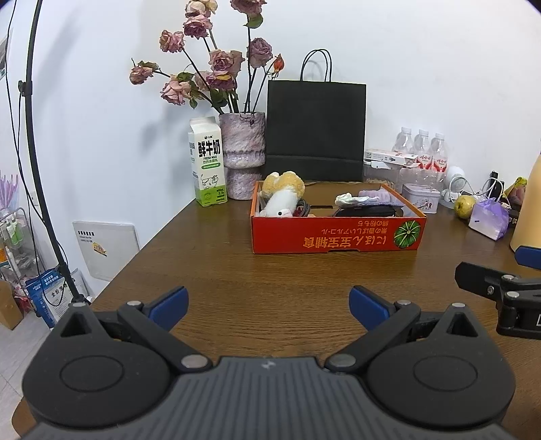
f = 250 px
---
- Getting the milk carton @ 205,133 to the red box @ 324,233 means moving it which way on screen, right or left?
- Right.
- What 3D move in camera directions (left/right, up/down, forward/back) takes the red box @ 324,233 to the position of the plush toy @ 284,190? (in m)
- 0.062 meters to the left, then 0.082 meters up, then 0.071 meters forward.
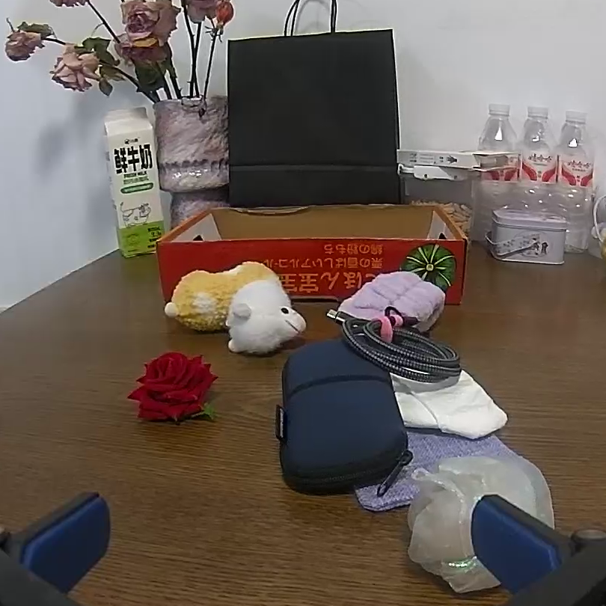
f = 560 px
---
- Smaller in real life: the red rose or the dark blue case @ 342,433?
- The red rose.
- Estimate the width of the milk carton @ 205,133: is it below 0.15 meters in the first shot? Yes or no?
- Yes.
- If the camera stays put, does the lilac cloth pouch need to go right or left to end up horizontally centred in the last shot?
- Left.
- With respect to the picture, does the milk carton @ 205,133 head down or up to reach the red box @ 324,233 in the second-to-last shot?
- Down.
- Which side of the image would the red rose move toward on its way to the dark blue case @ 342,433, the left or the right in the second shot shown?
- Right.
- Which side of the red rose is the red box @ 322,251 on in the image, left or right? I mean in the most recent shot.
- Right.
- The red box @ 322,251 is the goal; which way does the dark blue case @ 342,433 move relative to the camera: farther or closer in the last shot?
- Farther.
